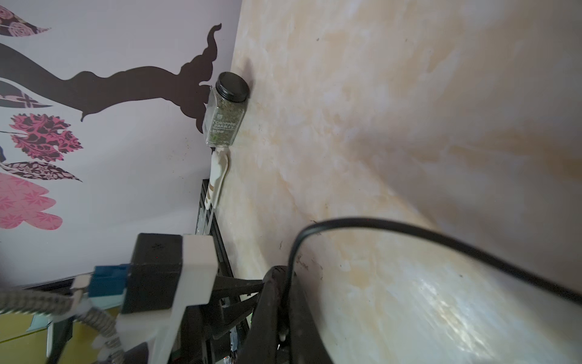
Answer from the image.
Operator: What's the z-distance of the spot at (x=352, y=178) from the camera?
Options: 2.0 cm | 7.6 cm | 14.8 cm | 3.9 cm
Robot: 14.8 cm
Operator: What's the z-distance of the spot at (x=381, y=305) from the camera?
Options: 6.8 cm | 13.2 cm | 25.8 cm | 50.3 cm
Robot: 13.2 cm
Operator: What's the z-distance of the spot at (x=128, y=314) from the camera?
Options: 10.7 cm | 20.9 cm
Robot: 10.7 cm
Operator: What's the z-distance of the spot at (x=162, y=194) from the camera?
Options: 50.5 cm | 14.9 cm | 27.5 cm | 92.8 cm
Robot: 50.5 cm
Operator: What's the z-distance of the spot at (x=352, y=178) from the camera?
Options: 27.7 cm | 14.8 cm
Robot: 14.8 cm
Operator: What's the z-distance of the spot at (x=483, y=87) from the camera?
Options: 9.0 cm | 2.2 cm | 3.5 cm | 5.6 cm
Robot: 9.0 cm
